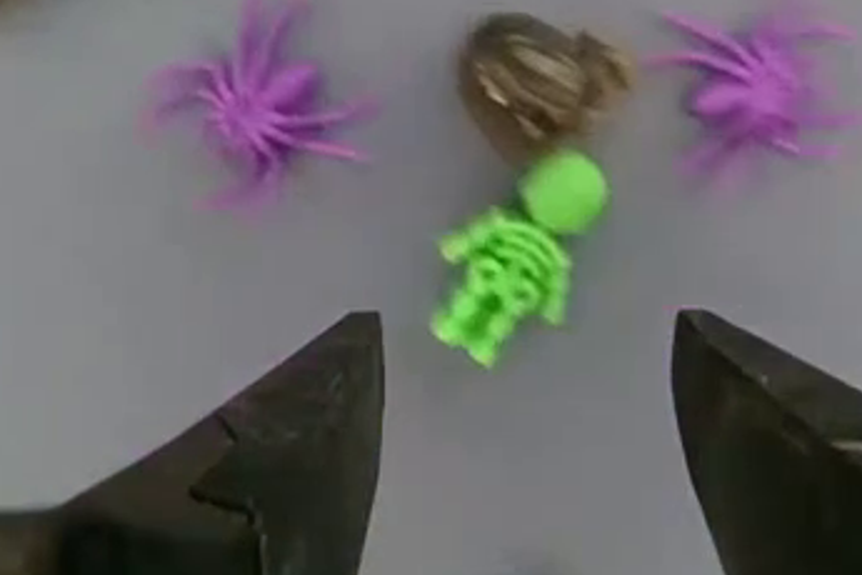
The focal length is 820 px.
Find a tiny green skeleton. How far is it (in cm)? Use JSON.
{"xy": [508, 251], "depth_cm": 12.2}
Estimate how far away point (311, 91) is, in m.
0.125
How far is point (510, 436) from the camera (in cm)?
13.6
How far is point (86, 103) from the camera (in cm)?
12.4
